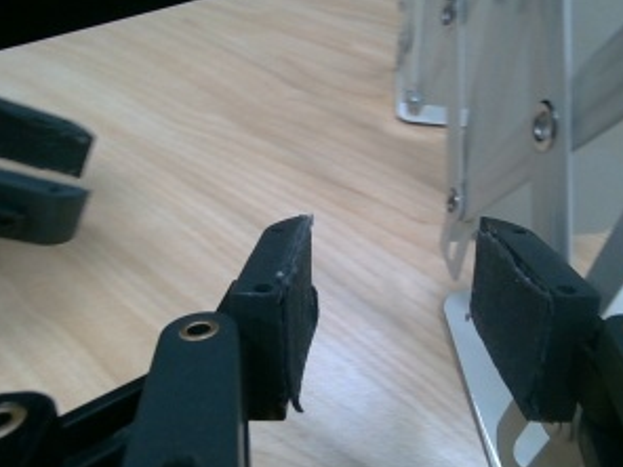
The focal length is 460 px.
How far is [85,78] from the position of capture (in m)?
0.328

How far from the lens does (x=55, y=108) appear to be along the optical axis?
29.7cm

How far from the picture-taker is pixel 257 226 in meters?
0.216

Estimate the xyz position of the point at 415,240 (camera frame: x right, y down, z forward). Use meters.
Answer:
(0.048, 0.003, 0.208)

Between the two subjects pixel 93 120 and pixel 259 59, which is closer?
pixel 93 120

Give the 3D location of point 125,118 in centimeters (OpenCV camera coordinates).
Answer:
(-11.1, -6.9, 28.8)

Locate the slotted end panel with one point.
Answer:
(546, 125)

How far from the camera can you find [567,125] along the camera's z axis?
0.084 metres

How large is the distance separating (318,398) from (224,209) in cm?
10.8

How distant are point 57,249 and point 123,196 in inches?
1.57

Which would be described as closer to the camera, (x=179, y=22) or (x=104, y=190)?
(x=104, y=190)

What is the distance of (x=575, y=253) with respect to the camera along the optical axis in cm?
20.0

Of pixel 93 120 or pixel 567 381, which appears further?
pixel 93 120

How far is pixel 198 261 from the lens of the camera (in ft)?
0.657

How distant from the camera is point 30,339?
0.173 metres

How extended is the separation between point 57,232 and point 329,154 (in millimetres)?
141

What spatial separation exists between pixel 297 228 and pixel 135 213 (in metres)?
0.148

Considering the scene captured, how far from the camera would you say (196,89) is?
31.8cm
